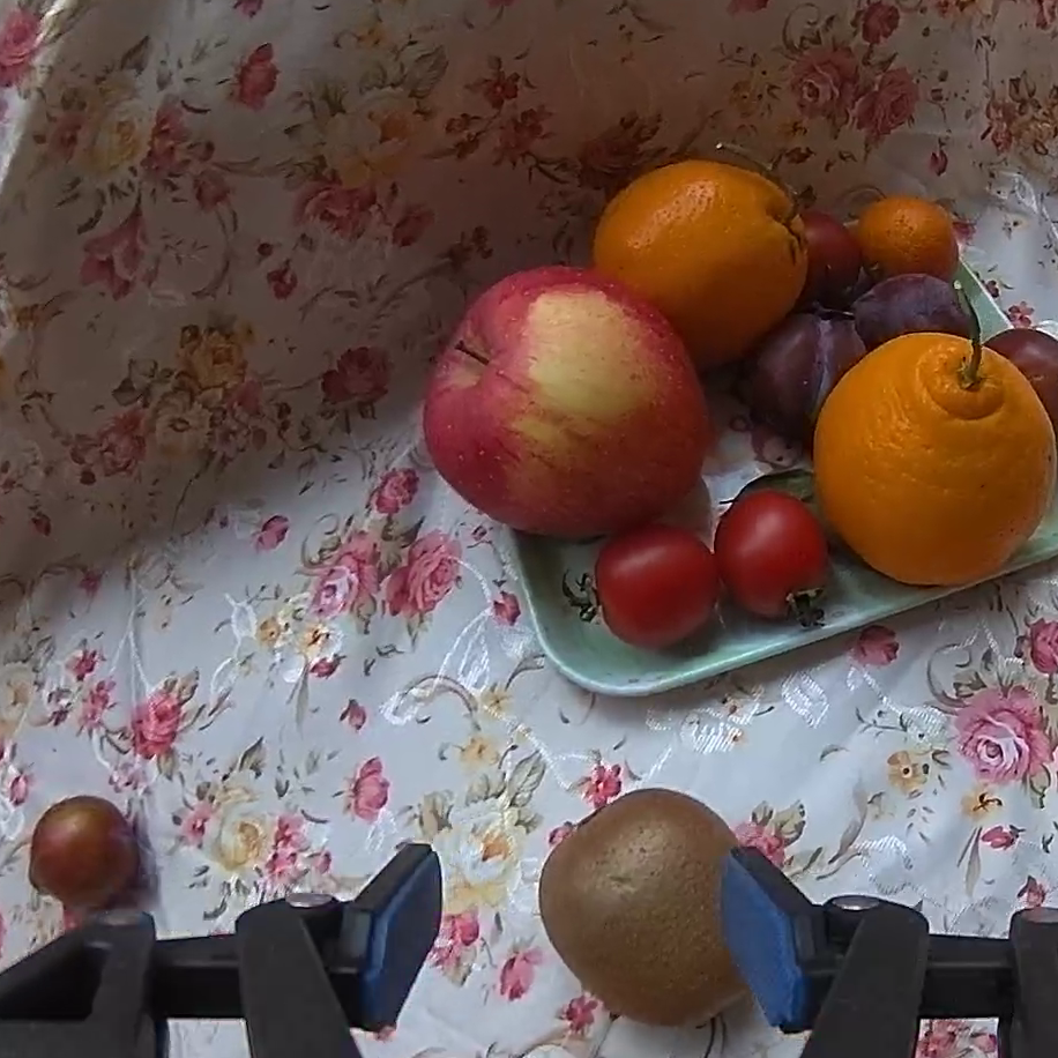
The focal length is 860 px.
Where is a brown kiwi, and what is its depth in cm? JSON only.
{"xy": [640, 907], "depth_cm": 17.7}
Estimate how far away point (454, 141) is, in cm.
21.5
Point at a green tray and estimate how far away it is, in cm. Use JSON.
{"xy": [746, 645], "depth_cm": 23.1}
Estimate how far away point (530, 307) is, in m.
0.19
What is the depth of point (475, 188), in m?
0.23
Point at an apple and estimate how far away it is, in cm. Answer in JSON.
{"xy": [564, 402], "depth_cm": 19.2}
